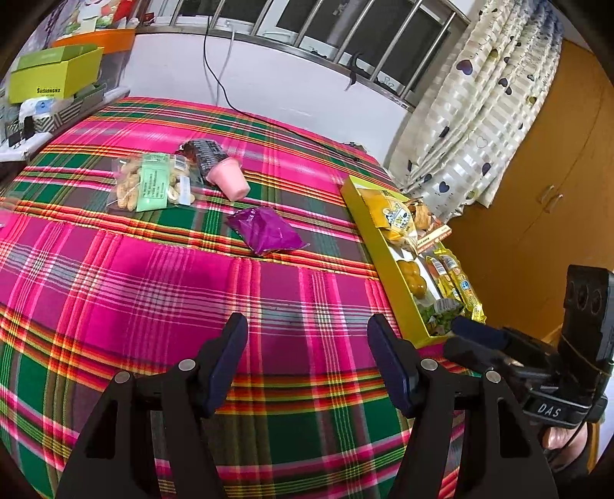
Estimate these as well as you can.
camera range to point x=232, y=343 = 9.2 centimetres
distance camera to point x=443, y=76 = 50.8 centimetres
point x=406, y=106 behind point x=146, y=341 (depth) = 55.8 centimetres
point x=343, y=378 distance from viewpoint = 17.4 centimetres
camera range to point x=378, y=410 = 16.3 centimetres
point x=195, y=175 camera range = 24.7 centimetres
